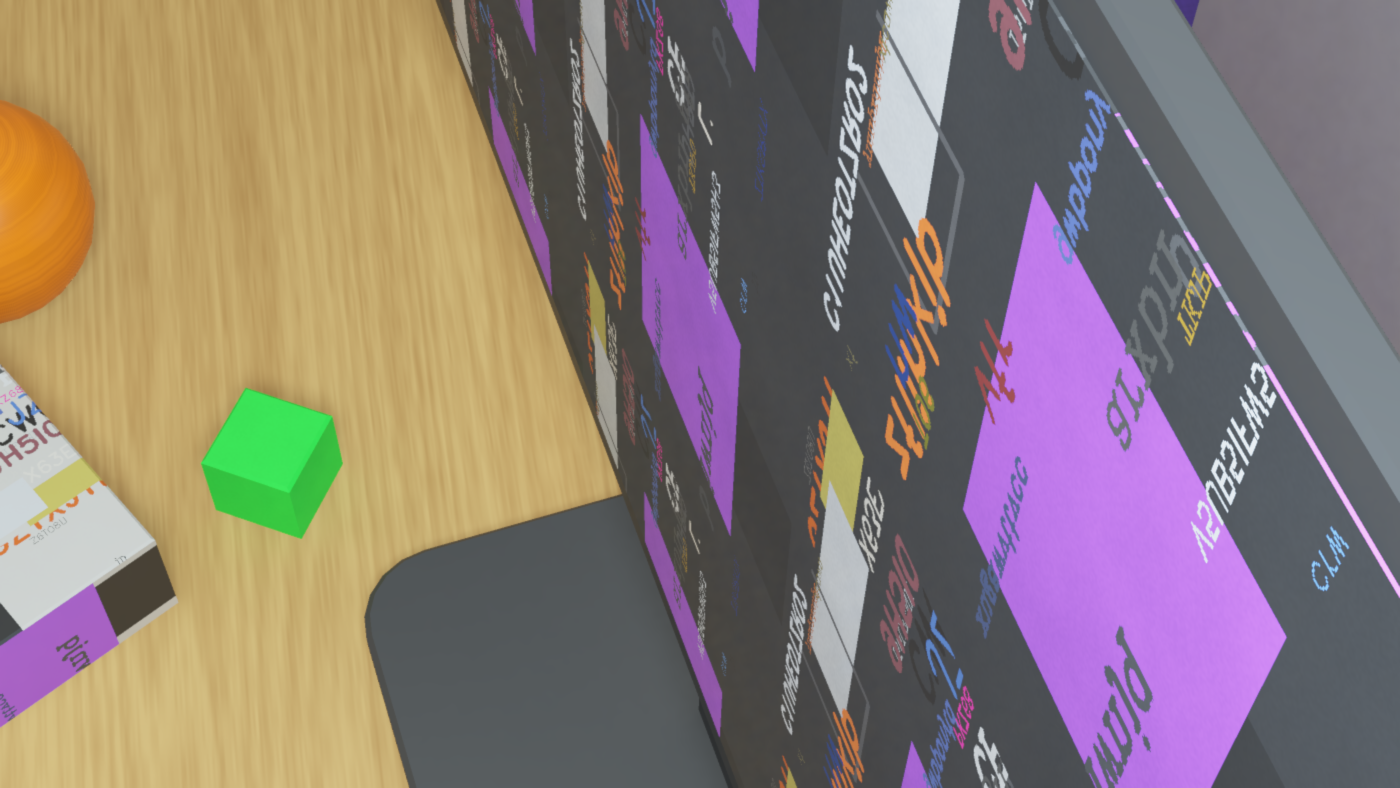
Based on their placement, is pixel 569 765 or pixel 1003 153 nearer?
pixel 1003 153

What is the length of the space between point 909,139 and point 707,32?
0.335 ft

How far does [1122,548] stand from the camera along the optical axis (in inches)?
10.48

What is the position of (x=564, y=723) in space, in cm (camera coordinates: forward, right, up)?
(67.1, -4.1, -10.1)

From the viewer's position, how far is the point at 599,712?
0.67 meters

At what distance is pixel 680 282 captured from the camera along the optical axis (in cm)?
47.9

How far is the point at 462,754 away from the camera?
2.182 ft

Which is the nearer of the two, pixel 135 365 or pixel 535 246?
pixel 535 246

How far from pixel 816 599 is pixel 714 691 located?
0.15 m

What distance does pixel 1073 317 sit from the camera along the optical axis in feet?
0.86

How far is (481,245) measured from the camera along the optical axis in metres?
0.79

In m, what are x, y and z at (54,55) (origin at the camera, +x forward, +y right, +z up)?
(0.835, -0.245, 0.129)

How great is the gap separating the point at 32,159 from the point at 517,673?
0.23 m

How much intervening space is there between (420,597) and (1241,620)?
0.48m

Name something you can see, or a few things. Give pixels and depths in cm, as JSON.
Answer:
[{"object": "block", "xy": [272, 462], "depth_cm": 69.7}]

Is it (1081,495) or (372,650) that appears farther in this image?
(372,650)

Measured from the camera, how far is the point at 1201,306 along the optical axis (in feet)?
0.74

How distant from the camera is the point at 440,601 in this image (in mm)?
694
